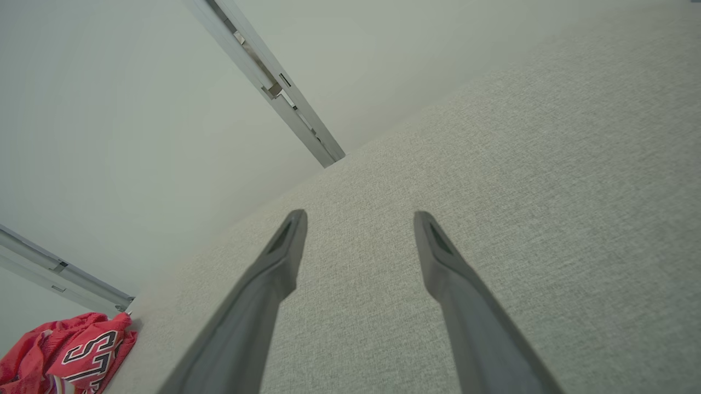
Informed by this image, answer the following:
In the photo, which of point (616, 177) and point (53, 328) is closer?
point (616, 177)

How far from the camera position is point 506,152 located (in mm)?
241

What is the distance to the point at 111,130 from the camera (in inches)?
26.72

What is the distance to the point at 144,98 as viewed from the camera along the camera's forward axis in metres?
0.64

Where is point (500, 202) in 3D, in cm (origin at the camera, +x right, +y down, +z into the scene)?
(11.7, 0.6, 21.0)

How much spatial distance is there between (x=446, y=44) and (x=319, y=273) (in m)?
0.61

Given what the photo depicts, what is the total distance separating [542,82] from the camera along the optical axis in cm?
28.5

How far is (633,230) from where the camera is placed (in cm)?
15.0

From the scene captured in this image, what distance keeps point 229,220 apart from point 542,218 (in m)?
0.85

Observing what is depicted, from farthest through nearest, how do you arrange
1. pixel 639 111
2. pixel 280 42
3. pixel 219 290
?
pixel 280 42, pixel 219 290, pixel 639 111

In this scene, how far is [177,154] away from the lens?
726 millimetres

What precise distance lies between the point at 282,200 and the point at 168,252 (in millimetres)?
713

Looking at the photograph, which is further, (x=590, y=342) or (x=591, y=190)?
(x=591, y=190)

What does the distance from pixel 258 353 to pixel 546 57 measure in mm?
418

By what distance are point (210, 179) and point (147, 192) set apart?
20.0 centimetres

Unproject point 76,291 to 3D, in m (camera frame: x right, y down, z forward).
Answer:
(-0.973, 0.343, 0.917)

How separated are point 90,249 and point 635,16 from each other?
140.4 cm

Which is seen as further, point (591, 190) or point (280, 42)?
point (280, 42)

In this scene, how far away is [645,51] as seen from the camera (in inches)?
9.23

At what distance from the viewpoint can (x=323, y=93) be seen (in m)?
0.66

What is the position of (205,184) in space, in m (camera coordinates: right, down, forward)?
(-0.422, -0.032, 0.784)

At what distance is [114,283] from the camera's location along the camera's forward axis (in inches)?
39.05

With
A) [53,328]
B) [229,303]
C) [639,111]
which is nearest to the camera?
[229,303]
